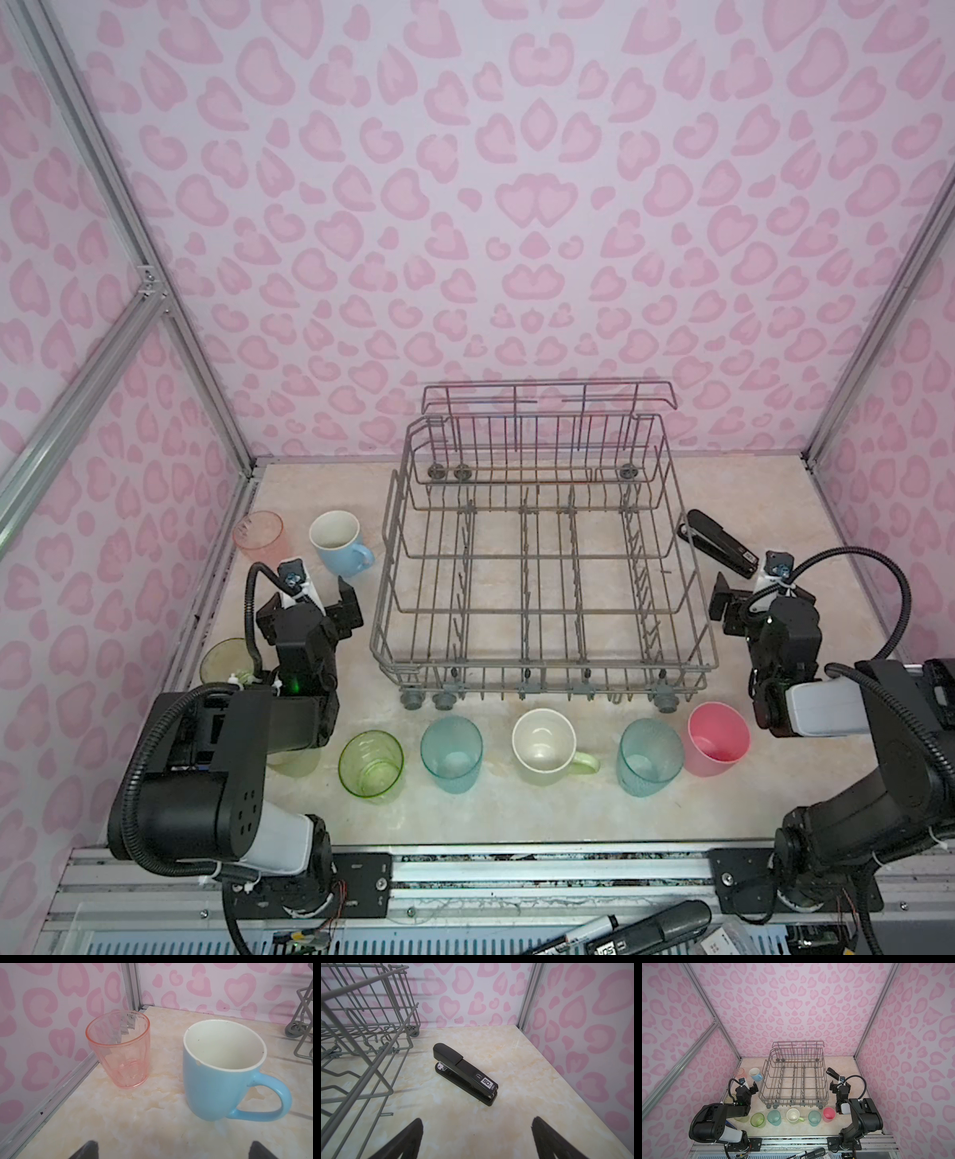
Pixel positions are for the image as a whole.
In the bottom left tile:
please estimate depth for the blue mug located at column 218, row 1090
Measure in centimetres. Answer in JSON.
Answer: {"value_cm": 14.8}
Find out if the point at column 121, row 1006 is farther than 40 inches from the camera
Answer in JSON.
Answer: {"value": false}
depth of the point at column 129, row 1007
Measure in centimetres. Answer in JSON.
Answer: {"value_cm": 50.5}
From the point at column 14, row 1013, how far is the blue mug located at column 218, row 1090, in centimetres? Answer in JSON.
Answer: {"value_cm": 29.7}
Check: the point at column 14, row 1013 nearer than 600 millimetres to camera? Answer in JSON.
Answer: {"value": true}
